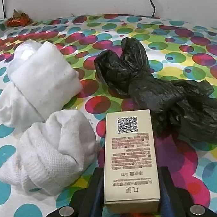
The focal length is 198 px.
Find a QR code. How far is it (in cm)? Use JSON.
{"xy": [128, 125], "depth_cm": 12.2}
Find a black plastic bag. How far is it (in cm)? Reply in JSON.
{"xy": [162, 98], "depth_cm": 13.0}
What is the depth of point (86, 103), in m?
0.18
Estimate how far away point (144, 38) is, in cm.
25.1
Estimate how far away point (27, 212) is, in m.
0.12
